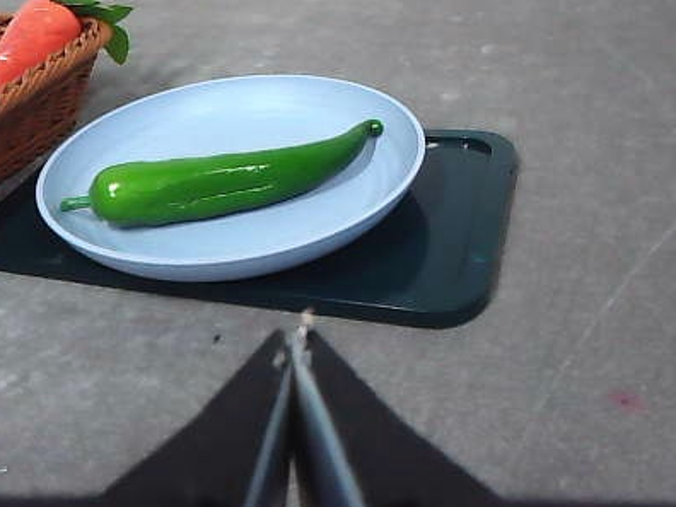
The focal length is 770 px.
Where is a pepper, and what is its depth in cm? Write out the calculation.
Position in the image: (221, 180)
Edge pixels: (62, 209), (356, 157)
Span in pixels = √((356 − 62)² + (209 − 157)²) = 299 px
Actual span ≈ 15.3 cm
Distance from the camera = focal length × actual span / span in pixels = 770 × 15.3 / 299 = 39.4 cm
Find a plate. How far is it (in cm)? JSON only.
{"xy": [246, 101], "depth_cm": 46.8}
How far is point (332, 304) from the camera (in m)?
0.326
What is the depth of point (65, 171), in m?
0.409
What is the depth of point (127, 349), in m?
0.324
